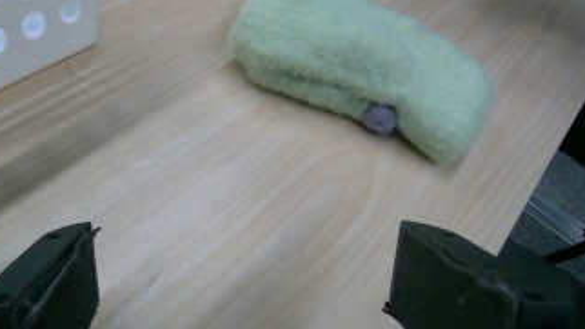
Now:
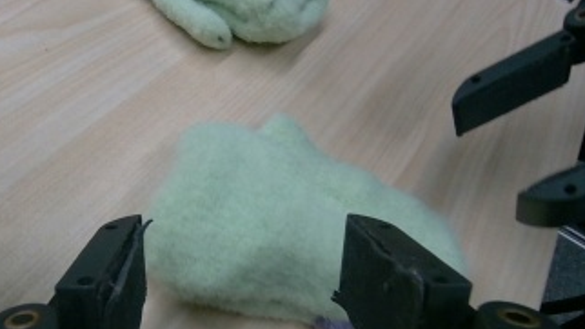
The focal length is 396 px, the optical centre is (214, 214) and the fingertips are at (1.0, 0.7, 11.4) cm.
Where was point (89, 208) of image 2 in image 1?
[188, 26]
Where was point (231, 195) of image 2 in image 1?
[309, 0]
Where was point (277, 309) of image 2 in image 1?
[336, 95]
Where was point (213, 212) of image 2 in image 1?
[296, 7]
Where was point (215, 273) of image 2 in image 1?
[294, 47]
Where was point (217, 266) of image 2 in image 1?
[295, 42]
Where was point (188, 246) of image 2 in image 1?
[274, 26]
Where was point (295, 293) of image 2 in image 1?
[353, 75]
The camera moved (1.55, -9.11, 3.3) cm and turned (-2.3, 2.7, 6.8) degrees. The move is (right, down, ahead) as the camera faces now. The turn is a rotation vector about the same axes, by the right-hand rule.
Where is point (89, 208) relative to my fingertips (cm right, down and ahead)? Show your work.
In image 1: (188, 26)
Lens distortion: small
Without the rotation = (188, 26) rotated by (2.3, -2.7, -6.8) degrees = (145, 11)
Parallax in y = 11 - 208 = -197 px
Pixels from centre = 11 - 214 = -203 px
Depth = (focal length * move down - pixels from centre * move ahead) / parallax = (396 * (-9.11) - (-203) * 3.3) / (-197) = (-3607.56 - (-669.9)) / (-197) = -2937.66 / (-197) = 14.9 cm
Right of the camera = (x - centre x) * depth / focal length = (89 - 214) * 14.9 / 396 = -4.7 cm
Down from the camera = (y - centre y) * depth / focal length = (208 - 214) * 14.9 / 396 = -0.2 cm
From the fingertips = (right, down, depth) - fingertips = (-4.7, -0.2, 14.9) - (1.0, 0.7, 11.4) = (-5.7, -0.9, 3.5) cm
Between the fingers? no
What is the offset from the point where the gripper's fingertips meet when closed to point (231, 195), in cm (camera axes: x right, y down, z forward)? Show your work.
In image 1: (309, 0)
Lens distortion: small
Without the rotation = (309, 0) rotated by (2.3, -2.7, -6.8) degrees = (264, -28)
Parallax in y = -28 - 195 = -223 px
Pixels from centre = -28 - 214 = -242 px
Depth = (focal length * move down - pixels from centre * move ahead) / parallax = (396 * (-9.11) - (-242) * 3.3) / (-223) = (-3607.56 - (-798.6)) / (-223) = -2808.96 / (-223) = 12.6 cm
Right of the camera = (x - centre x) * depth / focal length = (231 - 214) * 12.6 / 396 = 0.5 cm
Down from the camera = (y - centre y) * depth / focal length = (195 - 214) * 12.6 / 396 = -0.6 cm
From the fingertips = (right, down, depth) - fingertips = (0.5, -0.6, 12.6) - (1.0, 0.7, 11.4) = (-0.5, -1.3, 1.2) cm
Between the fingers? no
